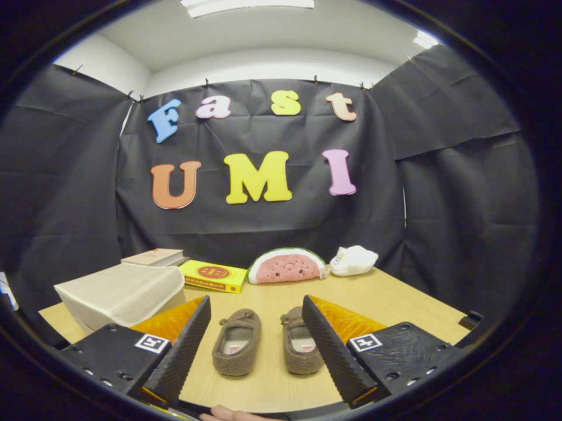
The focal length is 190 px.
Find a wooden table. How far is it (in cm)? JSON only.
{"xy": [397, 298], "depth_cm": 41.4}
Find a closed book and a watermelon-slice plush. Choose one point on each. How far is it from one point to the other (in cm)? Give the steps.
Closed book: pixel (154, 257), depth ≈ 66.7 cm
Watermelon-slice plush: pixel (287, 266), depth ≈ 66.6 cm
Gap across the image ≈ 53.4 cm
Depth gap = 66.7 - 66.6 = 0.1 cm
Straight-line distance = sqrt(gap across the image^2 + depth gap^2) = sqrt(53.4^2 + 0.1^2) = 53.4 cm
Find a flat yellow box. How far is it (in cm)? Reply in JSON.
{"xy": [213, 275], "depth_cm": 64.0}
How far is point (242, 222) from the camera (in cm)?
101.0
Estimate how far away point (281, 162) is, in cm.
101.7
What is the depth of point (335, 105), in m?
0.99
